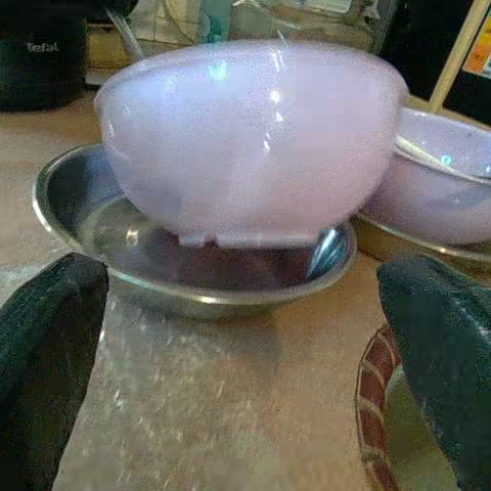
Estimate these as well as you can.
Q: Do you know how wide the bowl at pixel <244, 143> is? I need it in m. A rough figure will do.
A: 0.08 m.
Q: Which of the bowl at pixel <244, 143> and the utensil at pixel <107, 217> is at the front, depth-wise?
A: The bowl.
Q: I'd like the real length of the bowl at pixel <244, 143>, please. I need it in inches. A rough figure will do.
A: 5 in.
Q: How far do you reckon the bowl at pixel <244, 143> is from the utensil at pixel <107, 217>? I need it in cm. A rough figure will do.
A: 11 cm.
